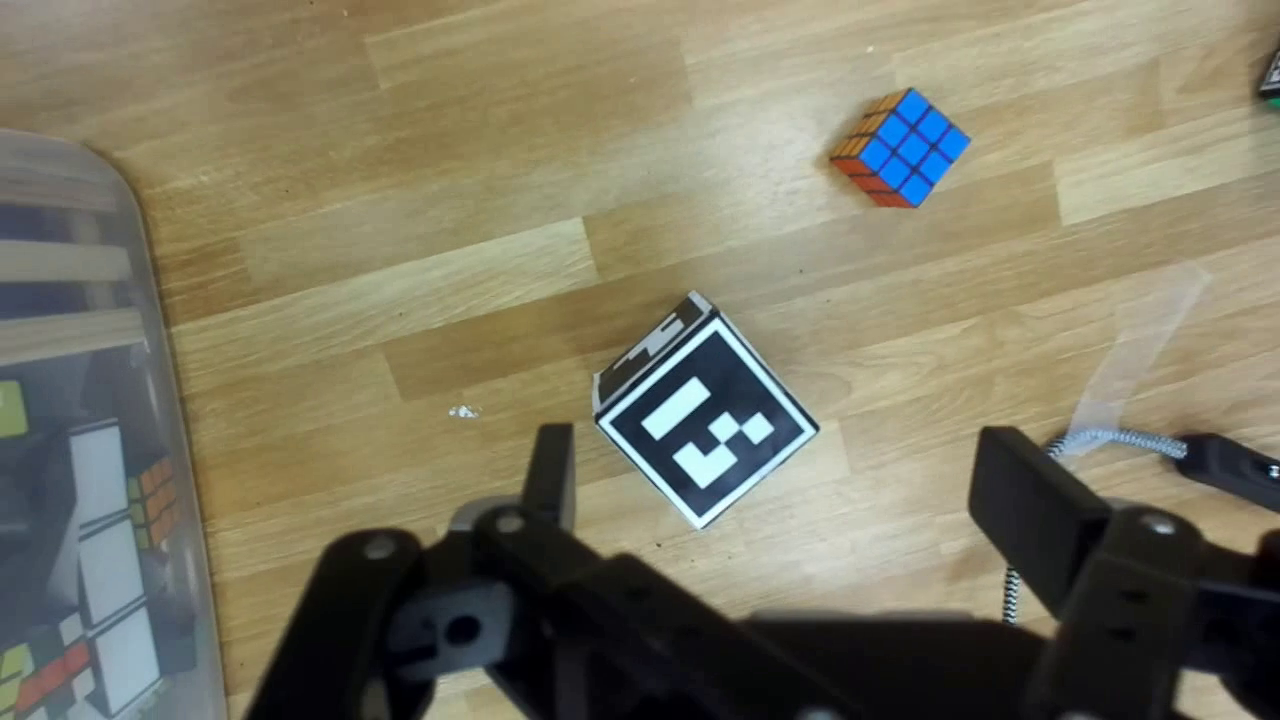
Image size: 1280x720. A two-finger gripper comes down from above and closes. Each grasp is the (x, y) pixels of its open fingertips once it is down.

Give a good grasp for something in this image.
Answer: [[618, 467], [778, 331]]

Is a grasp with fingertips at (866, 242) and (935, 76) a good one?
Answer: Yes

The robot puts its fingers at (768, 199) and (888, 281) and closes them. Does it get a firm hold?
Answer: No

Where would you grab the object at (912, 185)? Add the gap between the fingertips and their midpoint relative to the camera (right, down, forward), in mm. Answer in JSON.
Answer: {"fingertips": [[835, 105], [936, 196]], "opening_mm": 53, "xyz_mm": [94, -80, 279]}

